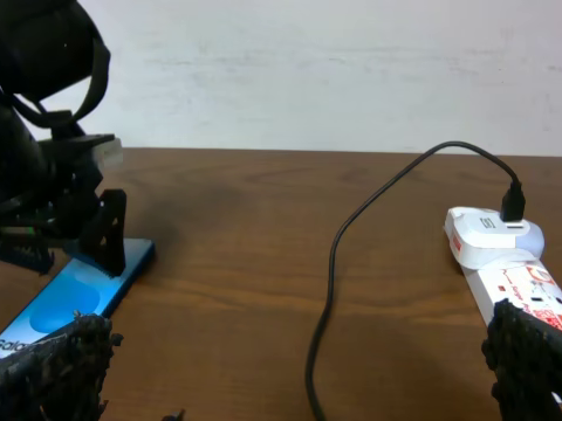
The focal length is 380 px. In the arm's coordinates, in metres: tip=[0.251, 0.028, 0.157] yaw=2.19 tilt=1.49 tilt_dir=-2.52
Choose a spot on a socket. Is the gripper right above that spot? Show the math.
Socket: pixel (527, 287)
Where the gripper would land: below the picture
Error right in the picture ≈ 0.184 m
Error up in the picture ≈ 0.169 m
Picture right, in the arm's axes = (cos(yaw), sin(yaw)) = (cos(2.19), sin(2.19)) = (-0.580, 0.814)
Picture up, in the arm's axes = (-sin(yaw), cos(yaw)) = (-0.814, -0.580)
Move = error right * picture right + error up * picture up = 0.184 * (-0.580, 0.814) + 0.169 * (-0.814, -0.580) = (-0.244, 0.052) m
New position = tip + move = (0.251, 0.028) + (-0.244, 0.052) = (0.007, 0.080) m
Length of the move = sqrt((-0.244)^2 + 0.052^2) = 0.249 m
Lined up (within 0.02 m)? 0.249 >= 0.02, so no
